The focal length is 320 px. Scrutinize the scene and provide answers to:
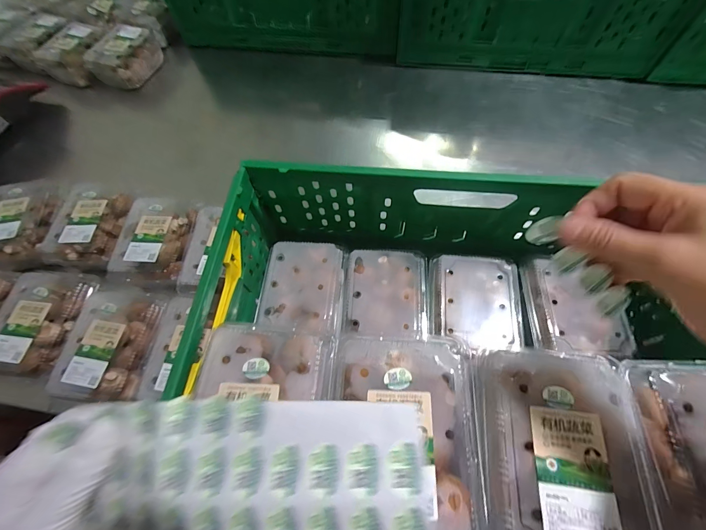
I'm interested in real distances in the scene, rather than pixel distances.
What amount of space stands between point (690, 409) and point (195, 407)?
0.382 metres

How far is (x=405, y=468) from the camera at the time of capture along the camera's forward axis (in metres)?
0.161

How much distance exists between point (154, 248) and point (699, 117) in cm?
112.5

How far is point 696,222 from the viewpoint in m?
0.174

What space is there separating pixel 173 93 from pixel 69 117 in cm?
25.4

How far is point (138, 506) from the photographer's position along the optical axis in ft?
0.599

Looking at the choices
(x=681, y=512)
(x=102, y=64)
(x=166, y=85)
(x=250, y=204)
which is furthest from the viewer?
(x=166, y=85)

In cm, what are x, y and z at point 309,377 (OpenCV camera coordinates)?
(-4.1, 10.5, 29.5)

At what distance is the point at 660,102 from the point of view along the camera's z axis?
0.704 metres

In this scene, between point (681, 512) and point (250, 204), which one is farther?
point (250, 204)

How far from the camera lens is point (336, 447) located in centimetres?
17.2

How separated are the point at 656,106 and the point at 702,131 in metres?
0.100

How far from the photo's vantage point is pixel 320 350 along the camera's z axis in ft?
1.000

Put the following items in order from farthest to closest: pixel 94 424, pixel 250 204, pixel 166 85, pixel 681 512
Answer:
pixel 166 85 > pixel 250 204 > pixel 681 512 > pixel 94 424

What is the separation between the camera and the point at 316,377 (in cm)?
29.6

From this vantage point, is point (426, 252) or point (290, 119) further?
point (290, 119)

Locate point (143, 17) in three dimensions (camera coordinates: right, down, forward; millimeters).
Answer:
(-523, -617, 792)

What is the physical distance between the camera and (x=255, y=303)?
49.4cm

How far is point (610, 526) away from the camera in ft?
0.761

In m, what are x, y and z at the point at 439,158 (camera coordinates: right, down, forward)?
(0.187, -0.230, 0.686)

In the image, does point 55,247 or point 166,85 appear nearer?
point 55,247

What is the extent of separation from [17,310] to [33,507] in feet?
1.658

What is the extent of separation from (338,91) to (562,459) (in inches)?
35.50
